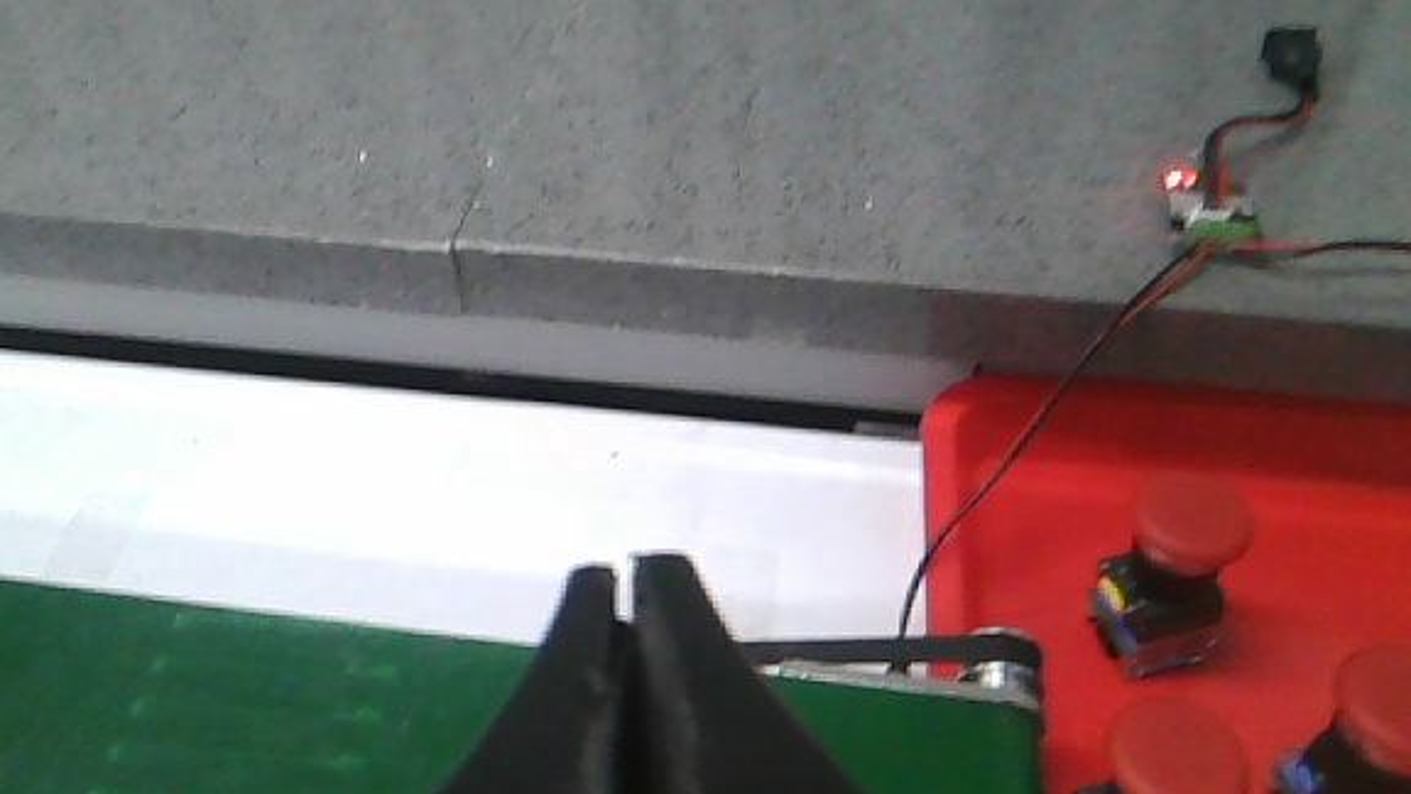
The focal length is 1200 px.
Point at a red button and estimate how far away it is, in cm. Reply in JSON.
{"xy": [1179, 763], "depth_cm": 33.7}
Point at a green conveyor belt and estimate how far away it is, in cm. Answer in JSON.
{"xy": [74, 763], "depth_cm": 36.7}
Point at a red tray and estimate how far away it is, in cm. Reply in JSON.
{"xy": [1321, 586], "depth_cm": 46.4}
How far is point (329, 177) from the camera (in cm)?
54.2
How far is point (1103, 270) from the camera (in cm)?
46.6
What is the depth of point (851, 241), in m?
0.487
